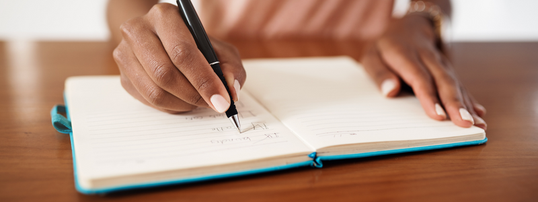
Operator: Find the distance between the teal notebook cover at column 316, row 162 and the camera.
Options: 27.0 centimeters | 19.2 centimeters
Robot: 27.0 centimeters
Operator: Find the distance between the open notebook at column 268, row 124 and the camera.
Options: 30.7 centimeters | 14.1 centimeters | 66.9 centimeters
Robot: 30.7 centimeters
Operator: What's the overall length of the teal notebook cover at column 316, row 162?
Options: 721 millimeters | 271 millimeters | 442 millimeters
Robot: 271 millimeters
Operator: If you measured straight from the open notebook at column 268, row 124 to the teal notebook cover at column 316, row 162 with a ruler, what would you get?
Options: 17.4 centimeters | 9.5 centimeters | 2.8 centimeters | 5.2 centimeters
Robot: 5.2 centimeters
